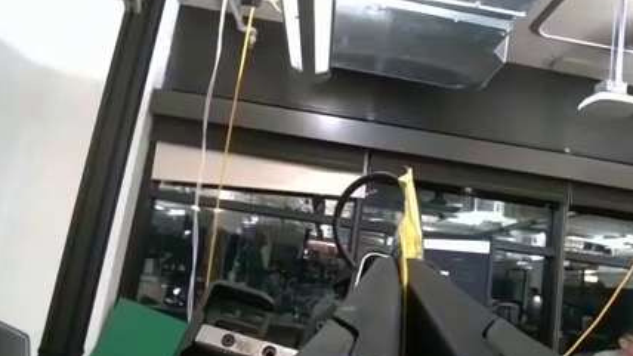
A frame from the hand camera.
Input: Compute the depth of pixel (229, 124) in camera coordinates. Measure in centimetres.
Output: 383 cm
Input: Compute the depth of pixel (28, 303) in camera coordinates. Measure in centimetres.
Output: 314 cm
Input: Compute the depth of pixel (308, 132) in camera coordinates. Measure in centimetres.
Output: 374 cm
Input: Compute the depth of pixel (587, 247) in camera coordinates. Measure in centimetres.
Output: 356 cm
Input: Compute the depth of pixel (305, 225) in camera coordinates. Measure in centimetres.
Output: 395 cm
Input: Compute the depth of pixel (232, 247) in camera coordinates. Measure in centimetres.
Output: 395 cm
